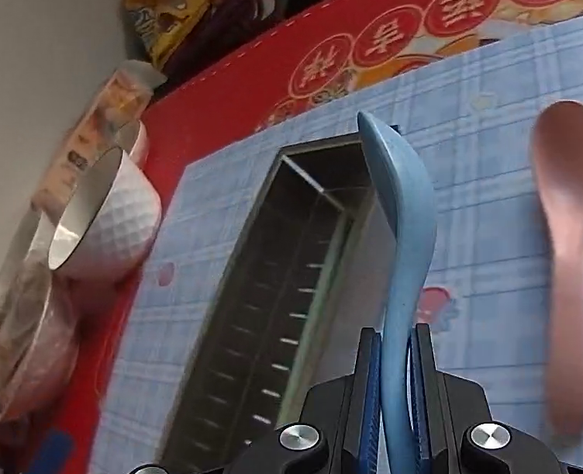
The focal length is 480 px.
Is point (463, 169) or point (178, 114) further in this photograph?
point (178, 114)

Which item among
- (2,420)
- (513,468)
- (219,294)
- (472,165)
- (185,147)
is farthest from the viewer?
(185,147)

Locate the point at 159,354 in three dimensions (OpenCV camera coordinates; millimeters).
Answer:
(-108, 92, 366)

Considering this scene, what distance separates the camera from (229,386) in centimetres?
26.9

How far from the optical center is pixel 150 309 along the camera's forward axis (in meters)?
0.41

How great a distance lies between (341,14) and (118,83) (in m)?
0.46

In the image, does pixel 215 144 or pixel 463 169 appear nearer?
pixel 463 169

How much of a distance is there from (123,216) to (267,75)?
0.21 m

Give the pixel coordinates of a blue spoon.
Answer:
(401,243)

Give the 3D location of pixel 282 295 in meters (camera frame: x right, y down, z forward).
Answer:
(-0.006, 0.035, 0.293)

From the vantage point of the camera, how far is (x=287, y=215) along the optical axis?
11.81 inches

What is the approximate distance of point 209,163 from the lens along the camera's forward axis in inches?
18.59

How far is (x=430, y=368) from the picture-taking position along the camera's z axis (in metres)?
0.10

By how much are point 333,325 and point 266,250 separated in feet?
0.32

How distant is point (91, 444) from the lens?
0.39 meters

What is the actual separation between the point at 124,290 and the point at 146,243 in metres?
0.06

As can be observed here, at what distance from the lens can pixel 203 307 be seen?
0.35m

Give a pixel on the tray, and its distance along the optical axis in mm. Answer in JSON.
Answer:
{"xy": [262, 306], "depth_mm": 287}

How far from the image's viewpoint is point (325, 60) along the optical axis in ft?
1.39
